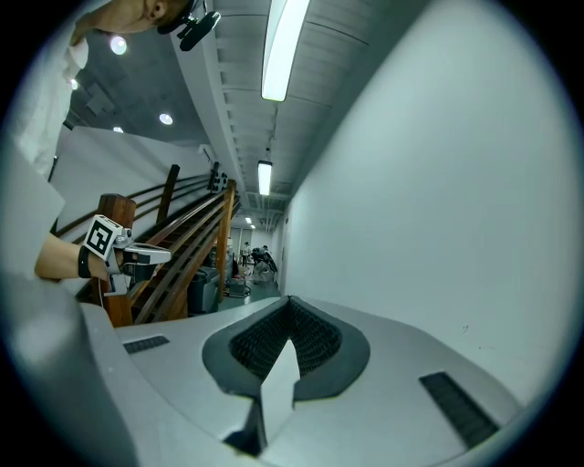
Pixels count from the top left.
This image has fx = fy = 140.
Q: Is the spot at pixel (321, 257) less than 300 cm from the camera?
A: Yes.
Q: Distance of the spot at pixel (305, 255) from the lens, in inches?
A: 62.8 in.
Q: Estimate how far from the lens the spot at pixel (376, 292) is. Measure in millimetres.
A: 497 mm.
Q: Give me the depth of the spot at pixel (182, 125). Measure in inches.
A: 85.0 in.
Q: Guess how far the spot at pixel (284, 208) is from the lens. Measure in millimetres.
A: 3824 mm.
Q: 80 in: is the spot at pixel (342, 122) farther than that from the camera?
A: No.
